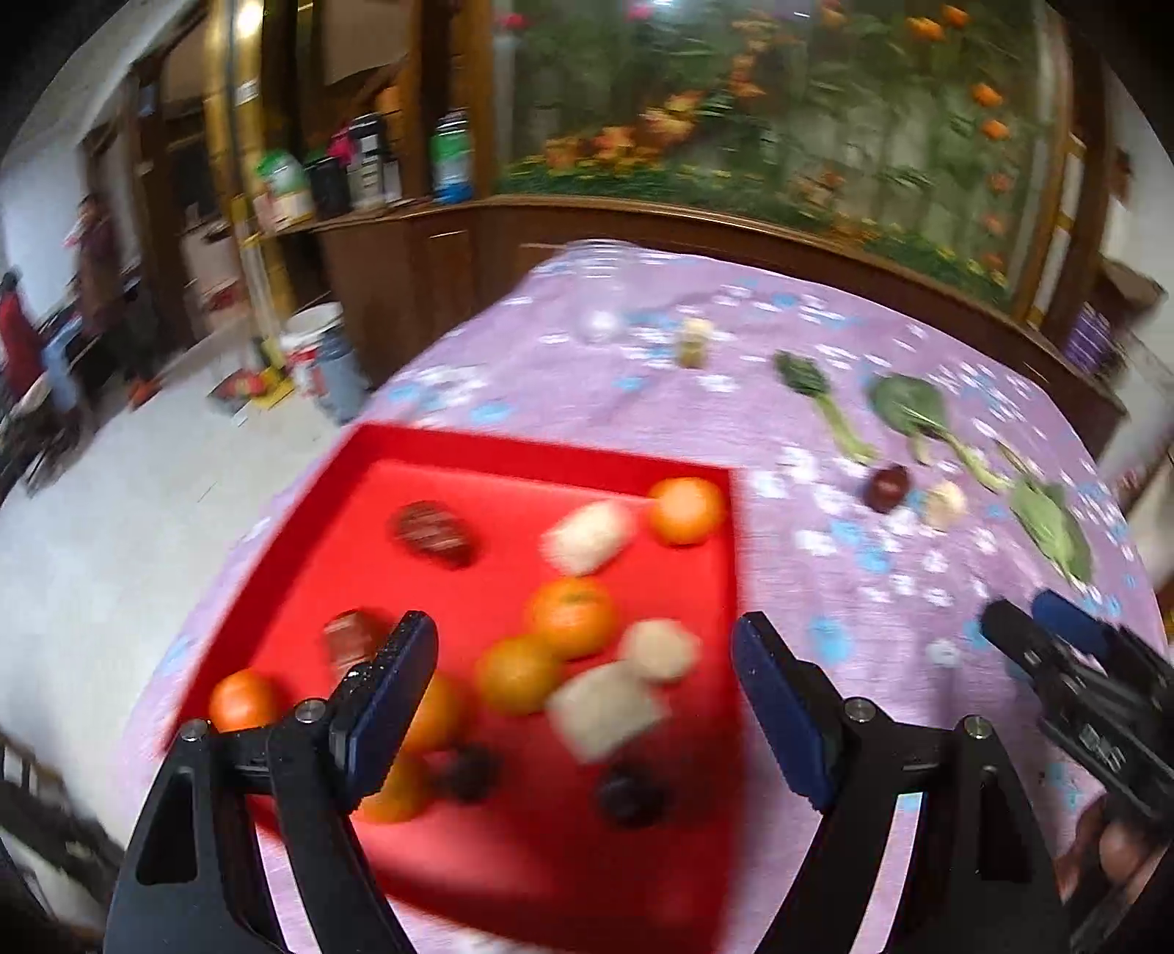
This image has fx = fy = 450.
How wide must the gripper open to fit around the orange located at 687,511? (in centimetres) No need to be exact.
about 4 cm
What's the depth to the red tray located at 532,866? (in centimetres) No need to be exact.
about 13 cm
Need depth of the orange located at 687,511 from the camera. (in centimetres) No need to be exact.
about 22 cm
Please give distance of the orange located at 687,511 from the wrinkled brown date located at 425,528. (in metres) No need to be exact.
about 0.13 m
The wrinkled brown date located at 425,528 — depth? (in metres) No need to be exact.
about 0.22 m
